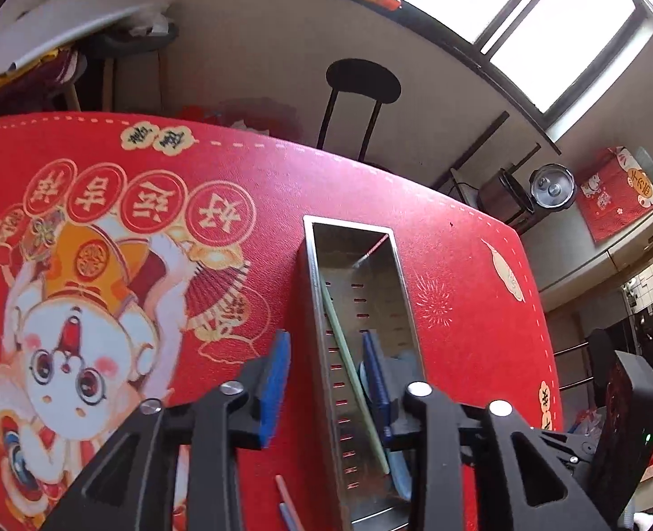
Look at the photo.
the surface at (421, 56) → the surface at (180, 304) length: 107.9 centimetres
the surface at (306, 275) → the surface at (332, 462) length: 15.3 centimetres
the surface at (404, 402) → the surface at (316, 178) length: 29.8 centimetres
the surface at (332, 462) depth: 16.0 centimetres
the surface at (180, 304) z-depth: 20.1 centimetres
the surface at (306, 275) range from camera: 23.7 centimetres
